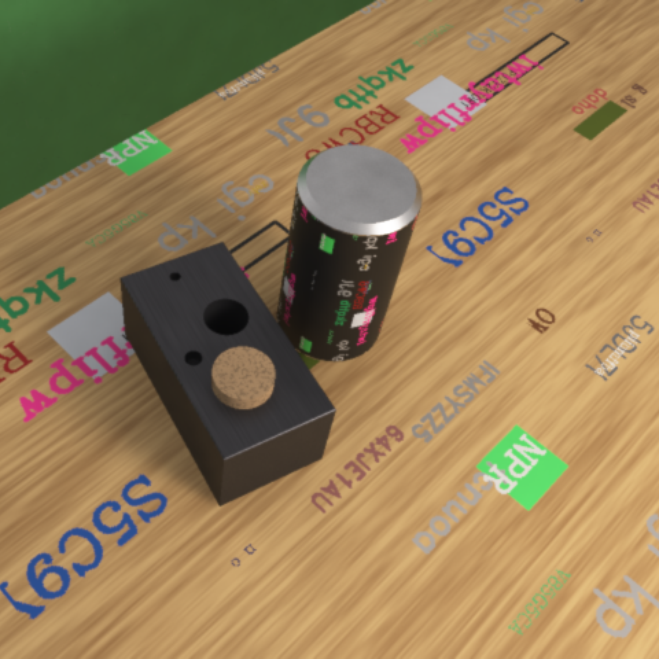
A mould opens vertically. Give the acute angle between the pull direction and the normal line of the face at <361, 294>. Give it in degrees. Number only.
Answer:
90
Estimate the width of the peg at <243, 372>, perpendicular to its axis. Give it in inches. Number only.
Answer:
1.3
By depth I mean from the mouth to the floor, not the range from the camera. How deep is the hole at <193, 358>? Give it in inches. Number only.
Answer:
0.3
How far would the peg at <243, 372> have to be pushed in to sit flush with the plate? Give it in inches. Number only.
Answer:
0.4
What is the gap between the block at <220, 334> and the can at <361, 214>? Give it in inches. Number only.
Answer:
0.8
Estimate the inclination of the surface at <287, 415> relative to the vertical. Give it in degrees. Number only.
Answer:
90
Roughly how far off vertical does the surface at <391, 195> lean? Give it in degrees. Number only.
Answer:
90
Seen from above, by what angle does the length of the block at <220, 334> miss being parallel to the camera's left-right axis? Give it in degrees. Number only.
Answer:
58
